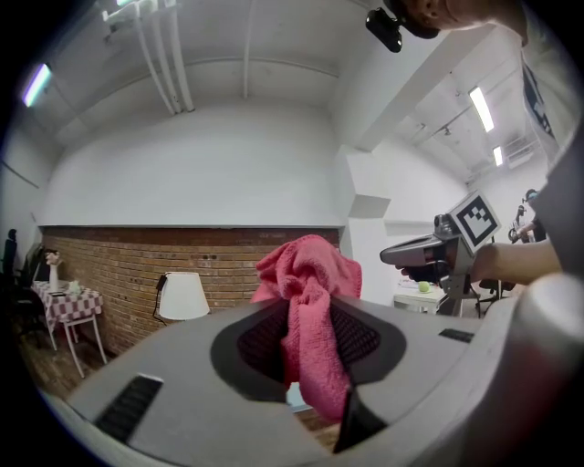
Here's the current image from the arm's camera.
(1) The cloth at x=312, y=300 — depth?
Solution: 0.097 metres.
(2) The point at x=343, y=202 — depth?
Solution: 1.117 metres.
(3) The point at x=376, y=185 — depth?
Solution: 1.039 metres.
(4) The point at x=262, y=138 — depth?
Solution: 1.115 metres.
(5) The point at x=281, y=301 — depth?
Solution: 0.101 metres.
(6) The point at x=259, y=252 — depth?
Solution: 1.039 metres.
